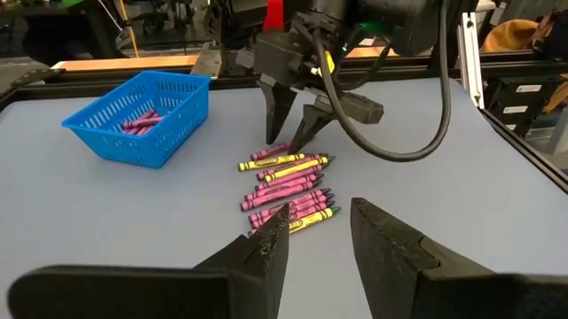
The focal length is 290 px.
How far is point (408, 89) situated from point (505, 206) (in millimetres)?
253

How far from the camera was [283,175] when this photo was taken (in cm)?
31.9

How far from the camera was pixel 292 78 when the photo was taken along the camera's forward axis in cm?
26.7

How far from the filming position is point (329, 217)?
27.9 cm

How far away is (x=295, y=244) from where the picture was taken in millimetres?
257

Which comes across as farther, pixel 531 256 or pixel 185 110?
pixel 185 110

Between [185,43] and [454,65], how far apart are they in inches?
114.35

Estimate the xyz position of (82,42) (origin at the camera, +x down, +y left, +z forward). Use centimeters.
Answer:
(-76.1, 129.5, 180.8)

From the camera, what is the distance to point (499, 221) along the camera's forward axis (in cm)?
27.4

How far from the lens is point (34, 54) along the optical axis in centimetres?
189.3

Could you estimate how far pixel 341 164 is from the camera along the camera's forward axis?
340 mm

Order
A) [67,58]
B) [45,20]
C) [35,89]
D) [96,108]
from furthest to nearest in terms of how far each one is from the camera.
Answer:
[67,58] > [45,20] > [35,89] > [96,108]

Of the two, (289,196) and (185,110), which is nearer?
(289,196)

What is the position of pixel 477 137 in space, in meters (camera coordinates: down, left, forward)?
(-0.033, -0.253, 0.377)

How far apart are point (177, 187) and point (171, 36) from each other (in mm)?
3078

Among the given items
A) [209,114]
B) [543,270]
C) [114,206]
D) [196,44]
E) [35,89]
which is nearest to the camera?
[543,270]

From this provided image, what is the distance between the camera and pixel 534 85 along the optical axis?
51.9cm

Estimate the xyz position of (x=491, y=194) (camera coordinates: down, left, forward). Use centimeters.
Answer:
(3.4, -21.6, 30.0)

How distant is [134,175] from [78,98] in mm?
254

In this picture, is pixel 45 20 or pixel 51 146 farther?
pixel 45 20

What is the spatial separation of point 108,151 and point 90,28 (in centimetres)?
186.4

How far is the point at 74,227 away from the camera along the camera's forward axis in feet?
0.902

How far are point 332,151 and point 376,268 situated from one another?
0.284 m
